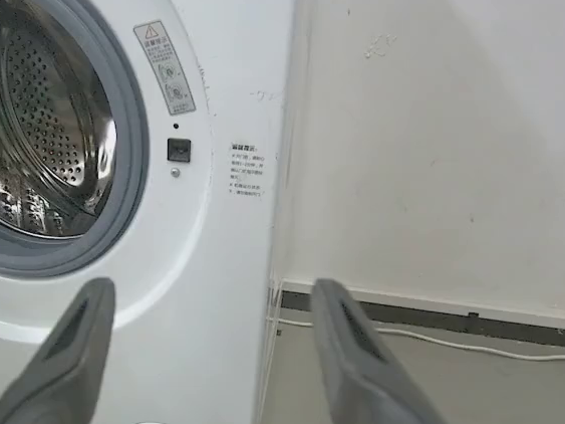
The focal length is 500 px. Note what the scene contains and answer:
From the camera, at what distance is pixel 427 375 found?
0.94m

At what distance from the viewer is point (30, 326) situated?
0.55 meters

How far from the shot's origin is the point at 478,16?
2.890 ft

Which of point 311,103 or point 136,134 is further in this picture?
point 311,103

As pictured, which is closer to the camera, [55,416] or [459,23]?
[55,416]

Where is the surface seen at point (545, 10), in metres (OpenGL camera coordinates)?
(0.405, 0.311, -0.871)

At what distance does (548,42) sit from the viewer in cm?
88.6

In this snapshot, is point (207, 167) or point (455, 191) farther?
point (455, 191)

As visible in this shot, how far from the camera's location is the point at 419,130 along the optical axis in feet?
3.12

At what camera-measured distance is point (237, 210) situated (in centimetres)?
45.8

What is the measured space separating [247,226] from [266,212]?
23mm

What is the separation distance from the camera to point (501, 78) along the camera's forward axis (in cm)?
91.1

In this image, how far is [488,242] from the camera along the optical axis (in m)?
1.01

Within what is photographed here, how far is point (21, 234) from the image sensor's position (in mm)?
573

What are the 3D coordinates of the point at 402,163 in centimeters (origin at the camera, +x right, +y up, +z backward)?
(21.7, 8.7, -97.2)

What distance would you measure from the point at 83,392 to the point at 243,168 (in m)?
0.37

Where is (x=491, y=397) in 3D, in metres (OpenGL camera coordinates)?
(0.366, -0.328, -0.905)

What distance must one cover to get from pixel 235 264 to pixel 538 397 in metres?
0.72

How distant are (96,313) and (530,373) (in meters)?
1.06

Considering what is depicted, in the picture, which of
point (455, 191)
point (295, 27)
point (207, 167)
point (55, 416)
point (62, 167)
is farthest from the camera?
point (455, 191)

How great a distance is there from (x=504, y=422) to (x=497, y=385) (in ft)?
0.32

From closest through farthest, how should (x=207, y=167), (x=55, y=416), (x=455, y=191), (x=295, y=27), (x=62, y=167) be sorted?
(x=55, y=416)
(x=295, y=27)
(x=207, y=167)
(x=62, y=167)
(x=455, y=191)

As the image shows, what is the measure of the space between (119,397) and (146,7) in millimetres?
425
